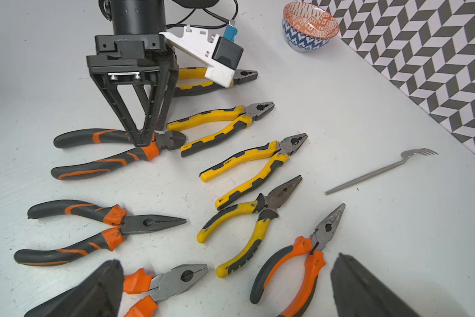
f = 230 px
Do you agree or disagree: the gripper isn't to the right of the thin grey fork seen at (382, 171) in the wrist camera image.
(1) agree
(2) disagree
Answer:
(1)
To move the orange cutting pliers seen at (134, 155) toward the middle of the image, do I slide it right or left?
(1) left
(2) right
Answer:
(2)
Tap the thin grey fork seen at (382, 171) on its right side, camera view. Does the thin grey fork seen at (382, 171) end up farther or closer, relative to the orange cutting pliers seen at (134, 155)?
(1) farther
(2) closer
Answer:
(2)
